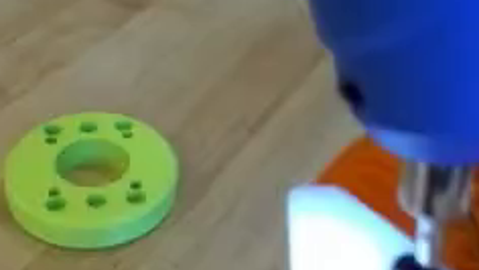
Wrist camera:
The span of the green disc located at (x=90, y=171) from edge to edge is 8.6 centimeters.
